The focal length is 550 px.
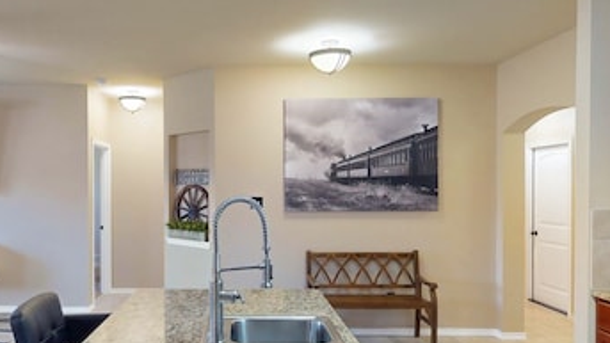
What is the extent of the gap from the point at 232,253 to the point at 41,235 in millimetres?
2336

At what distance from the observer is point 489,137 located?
5456mm

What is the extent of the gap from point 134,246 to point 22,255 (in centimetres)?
152

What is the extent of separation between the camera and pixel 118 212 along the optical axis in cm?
699

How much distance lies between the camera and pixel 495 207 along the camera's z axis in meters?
5.48

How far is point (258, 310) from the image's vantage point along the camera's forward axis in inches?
97.6

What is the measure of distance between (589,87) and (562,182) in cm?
389

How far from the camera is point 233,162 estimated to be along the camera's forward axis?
516 cm

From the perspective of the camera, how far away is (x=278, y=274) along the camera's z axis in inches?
206

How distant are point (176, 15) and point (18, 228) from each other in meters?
3.72

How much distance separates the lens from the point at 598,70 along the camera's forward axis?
323 cm

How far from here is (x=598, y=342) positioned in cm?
325

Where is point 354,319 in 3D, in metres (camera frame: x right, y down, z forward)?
(0.43, 1.36, 5.37)

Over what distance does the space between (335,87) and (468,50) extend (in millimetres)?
1189

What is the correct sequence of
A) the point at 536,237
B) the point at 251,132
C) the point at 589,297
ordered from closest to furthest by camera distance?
the point at 589,297 → the point at 251,132 → the point at 536,237

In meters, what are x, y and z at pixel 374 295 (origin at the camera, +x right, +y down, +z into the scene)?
(0.58, 1.09, 5.10)

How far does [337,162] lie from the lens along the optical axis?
17.3 feet

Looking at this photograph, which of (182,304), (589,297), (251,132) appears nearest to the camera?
(182,304)

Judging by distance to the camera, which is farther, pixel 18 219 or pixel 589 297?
pixel 18 219

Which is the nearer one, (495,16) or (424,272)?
(495,16)

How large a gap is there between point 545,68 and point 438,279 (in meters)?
2.09

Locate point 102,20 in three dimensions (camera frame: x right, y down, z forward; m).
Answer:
(-1.37, -1.02, 3.50)

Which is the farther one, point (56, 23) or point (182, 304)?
point (56, 23)
